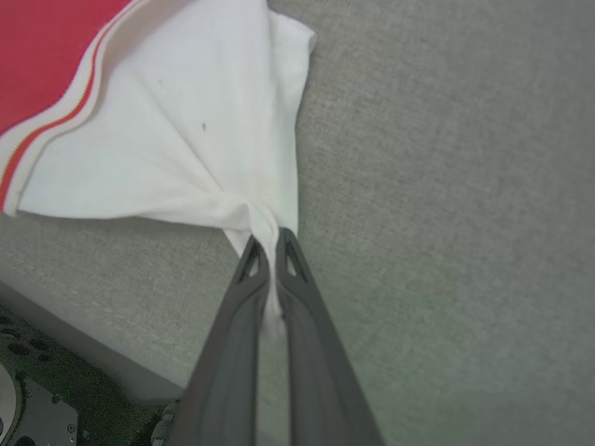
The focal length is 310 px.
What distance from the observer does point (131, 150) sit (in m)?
0.14

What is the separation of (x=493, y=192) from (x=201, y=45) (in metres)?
0.16

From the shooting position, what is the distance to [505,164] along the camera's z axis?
14.8 centimetres

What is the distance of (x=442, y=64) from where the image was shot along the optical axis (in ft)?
0.48

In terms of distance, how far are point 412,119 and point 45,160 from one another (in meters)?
0.18

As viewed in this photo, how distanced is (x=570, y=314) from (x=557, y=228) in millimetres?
40

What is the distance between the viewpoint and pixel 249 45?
13.8 centimetres

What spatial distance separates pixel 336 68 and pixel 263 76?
0.119ft

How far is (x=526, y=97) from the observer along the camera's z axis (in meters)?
0.15

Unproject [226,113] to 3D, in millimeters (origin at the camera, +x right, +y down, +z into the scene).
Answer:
(-33, -51, 136)

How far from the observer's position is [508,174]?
148 mm

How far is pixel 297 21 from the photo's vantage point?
144 mm

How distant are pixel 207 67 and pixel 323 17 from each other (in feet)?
0.20

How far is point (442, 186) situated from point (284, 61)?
0.09 metres

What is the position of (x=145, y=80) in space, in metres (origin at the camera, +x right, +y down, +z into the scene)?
(-0.074, -0.070, 0.139)

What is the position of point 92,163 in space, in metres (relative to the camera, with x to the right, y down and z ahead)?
(-0.102, -0.030, 0.141)

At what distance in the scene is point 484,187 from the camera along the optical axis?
0.481 feet

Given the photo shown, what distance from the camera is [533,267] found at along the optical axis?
0.477 feet
